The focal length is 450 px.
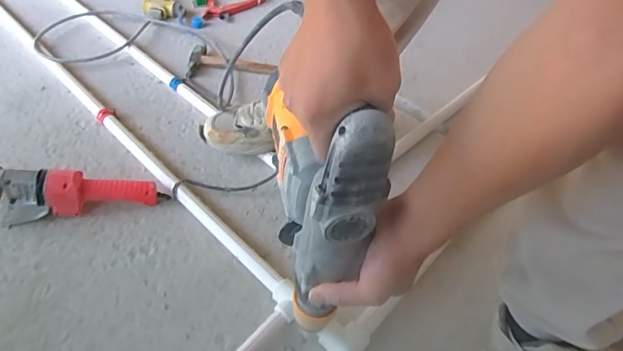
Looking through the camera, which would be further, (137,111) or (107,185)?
(137,111)

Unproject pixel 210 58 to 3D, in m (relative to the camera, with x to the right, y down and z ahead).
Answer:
(-0.236, -0.273, 1.003)

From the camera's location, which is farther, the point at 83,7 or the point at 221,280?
the point at 83,7

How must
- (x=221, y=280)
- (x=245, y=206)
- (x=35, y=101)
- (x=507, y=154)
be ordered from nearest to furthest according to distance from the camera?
(x=507, y=154) → (x=221, y=280) → (x=245, y=206) → (x=35, y=101)

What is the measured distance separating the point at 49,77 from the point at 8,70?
0.110 m

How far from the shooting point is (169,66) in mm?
981

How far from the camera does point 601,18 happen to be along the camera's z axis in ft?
0.829

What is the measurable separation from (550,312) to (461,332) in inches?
7.72

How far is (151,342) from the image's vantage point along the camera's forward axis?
2.005ft

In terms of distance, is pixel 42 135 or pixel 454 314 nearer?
pixel 454 314

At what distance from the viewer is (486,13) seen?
118.0 centimetres

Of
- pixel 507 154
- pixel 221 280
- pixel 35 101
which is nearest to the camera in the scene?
pixel 507 154

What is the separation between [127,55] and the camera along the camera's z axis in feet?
3.302

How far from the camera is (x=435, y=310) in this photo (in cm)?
69.2

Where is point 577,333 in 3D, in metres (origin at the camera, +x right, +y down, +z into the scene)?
(0.265, 0.155, 0.491)

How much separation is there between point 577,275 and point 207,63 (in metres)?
0.807

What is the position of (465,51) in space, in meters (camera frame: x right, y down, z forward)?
(0.406, -0.335, 1.202)

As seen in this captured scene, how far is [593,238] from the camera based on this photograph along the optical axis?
43.2 centimetres

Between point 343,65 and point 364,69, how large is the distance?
0.015 meters

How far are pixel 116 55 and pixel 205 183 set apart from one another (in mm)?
454

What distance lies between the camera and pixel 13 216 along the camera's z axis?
27.82 inches

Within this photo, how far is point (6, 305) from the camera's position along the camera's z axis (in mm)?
614

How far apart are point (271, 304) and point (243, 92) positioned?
1.618ft
